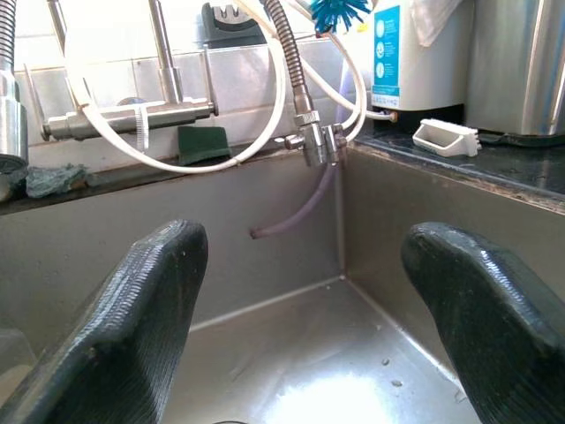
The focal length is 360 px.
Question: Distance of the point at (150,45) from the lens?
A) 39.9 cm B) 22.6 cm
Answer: A

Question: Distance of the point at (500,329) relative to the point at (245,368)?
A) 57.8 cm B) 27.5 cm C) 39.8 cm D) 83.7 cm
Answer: C

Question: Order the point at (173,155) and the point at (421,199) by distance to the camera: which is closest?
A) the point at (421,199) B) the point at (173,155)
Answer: A

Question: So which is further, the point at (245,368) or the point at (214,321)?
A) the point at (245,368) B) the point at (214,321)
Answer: B

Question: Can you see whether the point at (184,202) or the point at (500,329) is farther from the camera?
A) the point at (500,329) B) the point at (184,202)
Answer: B

